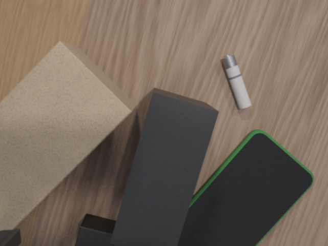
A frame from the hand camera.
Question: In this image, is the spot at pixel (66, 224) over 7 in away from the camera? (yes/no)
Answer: yes

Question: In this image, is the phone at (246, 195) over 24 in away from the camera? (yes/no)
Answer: no

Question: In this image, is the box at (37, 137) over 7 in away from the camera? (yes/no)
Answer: yes

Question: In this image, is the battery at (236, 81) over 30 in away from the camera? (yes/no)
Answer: no

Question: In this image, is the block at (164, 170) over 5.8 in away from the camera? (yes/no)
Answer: yes

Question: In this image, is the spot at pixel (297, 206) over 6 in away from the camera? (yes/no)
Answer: yes

